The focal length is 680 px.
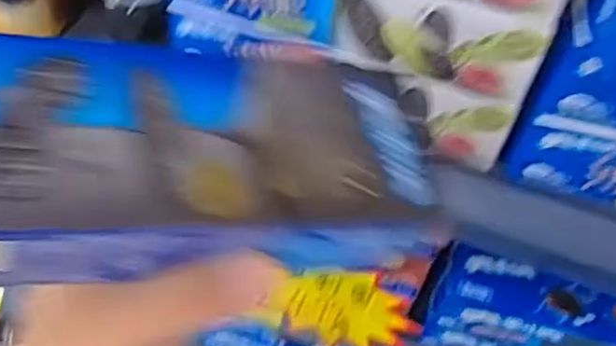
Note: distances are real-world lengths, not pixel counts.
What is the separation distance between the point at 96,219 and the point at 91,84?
0.113 ft

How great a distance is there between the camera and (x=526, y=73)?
0.358m

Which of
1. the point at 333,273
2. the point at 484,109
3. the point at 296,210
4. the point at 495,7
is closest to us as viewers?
the point at 296,210

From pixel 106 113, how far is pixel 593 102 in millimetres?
274

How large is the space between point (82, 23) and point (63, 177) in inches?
16.95

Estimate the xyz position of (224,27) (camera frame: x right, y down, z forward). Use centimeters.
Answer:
(-5.1, -8.9, 40.4)

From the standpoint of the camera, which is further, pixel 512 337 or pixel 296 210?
pixel 512 337

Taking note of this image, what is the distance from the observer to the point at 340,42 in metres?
0.383

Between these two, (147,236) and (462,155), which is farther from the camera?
(462,155)

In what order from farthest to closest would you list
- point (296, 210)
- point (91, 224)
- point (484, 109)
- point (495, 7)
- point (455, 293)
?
1. point (455, 293)
2. point (484, 109)
3. point (495, 7)
4. point (296, 210)
5. point (91, 224)

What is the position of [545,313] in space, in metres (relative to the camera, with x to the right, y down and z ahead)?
(0.172, 0.102, 0.533)

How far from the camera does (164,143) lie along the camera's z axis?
0.169 meters

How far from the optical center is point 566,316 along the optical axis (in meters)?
0.529

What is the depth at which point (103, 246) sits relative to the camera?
16.9 centimetres

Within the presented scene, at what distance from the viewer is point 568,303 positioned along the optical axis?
54.3cm

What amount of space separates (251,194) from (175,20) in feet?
0.866

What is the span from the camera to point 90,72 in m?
0.168

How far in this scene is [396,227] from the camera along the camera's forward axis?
7.74 inches

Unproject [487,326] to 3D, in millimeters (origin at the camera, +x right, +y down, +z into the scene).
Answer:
(137, 118, 561)

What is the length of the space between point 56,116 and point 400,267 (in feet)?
1.472

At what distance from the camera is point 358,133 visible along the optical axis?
0.197 m

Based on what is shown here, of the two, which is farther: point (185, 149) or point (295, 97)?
point (295, 97)
